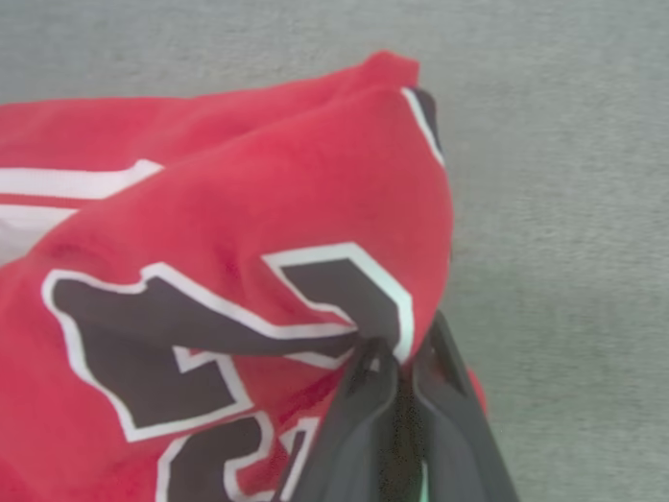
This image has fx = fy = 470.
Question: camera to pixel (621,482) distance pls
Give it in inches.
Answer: 6.4in

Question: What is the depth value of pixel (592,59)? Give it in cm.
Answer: 20.3cm

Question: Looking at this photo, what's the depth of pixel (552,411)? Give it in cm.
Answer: 16.9cm

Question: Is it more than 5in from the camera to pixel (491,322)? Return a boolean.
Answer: True

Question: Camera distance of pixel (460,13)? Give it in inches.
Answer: 8.4in

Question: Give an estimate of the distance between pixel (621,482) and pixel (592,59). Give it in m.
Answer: 0.177m

